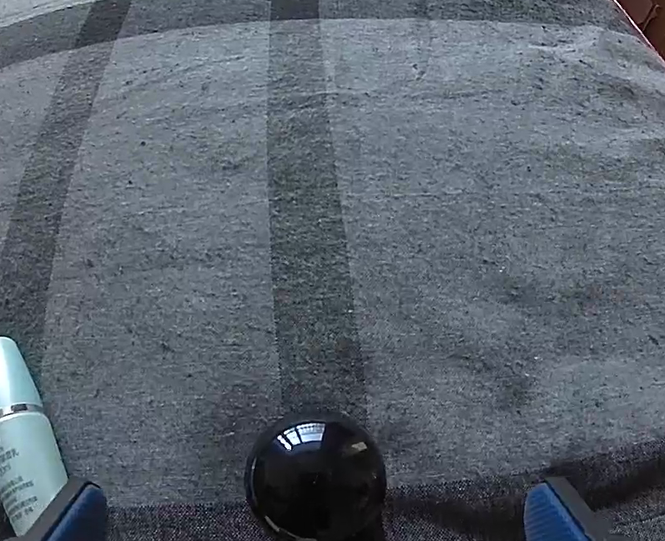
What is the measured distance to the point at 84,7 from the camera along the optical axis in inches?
10.88

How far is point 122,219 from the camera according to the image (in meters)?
0.193

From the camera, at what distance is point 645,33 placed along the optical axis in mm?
897

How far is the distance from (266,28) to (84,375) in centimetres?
20.2

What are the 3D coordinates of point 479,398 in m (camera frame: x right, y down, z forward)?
(0.049, 0.042, 0.162)

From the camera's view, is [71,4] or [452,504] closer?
[452,504]

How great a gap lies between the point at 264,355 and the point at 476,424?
0.241ft

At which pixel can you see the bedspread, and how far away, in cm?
(415, 174), 20.8 cm

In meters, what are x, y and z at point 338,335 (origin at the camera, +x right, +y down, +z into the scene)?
(0.002, 0.022, 0.172)

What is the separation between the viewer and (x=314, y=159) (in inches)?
8.29

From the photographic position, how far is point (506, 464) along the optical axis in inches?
5.94

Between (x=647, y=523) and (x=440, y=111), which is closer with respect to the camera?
(x=647, y=523)

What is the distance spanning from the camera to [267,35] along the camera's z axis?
25.7cm

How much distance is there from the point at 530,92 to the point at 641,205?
0.263 ft

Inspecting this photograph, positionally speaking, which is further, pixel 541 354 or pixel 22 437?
pixel 541 354

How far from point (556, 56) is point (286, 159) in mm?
169

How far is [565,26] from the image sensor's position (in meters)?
0.273

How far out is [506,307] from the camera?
179 millimetres
